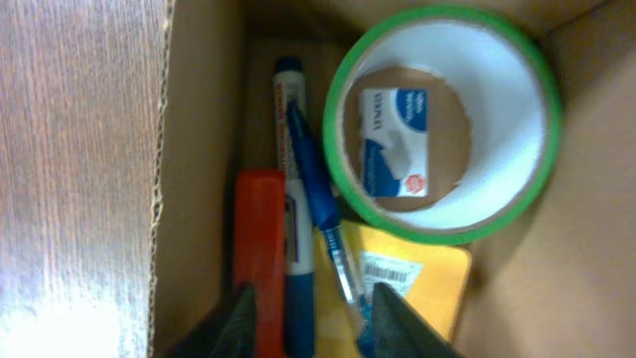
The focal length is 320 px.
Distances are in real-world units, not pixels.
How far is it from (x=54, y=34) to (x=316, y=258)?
0.17 meters

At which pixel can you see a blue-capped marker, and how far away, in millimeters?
(293, 248), 143 millimeters

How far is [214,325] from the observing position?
66mm

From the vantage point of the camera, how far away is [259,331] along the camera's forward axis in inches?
5.31

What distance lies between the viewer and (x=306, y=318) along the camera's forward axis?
0.15 metres

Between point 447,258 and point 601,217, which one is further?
point 447,258

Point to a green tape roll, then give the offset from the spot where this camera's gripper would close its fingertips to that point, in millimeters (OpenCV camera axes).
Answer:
(443, 129), offset (67, -60, 72)

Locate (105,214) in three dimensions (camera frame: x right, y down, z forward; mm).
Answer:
(-106, 18, 162)

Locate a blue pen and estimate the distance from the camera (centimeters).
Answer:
[318,189], 14.3 centimeters

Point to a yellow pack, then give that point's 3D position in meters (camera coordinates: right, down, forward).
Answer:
(422, 278), at (0.052, 0.049, 0.157)

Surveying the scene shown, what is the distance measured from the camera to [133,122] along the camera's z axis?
0.529 ft

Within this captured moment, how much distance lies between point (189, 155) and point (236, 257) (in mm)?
63

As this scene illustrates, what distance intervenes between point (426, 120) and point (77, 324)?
0.20 m

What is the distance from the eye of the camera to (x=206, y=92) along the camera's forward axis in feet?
0.30

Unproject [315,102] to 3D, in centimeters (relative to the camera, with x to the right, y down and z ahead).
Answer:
(0.0, -3.8, 16.3)

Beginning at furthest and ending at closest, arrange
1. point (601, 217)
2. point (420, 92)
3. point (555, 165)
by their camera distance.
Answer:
point (420, 92) > point (555, 165) > point (601, 217)

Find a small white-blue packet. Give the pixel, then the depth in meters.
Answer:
(392, 139), 0.152 meters

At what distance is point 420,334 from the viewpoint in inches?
2.51

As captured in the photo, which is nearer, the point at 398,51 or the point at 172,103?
the point at 172,103

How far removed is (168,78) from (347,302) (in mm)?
126

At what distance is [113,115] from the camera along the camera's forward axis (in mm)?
161

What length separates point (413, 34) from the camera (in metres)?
0.12
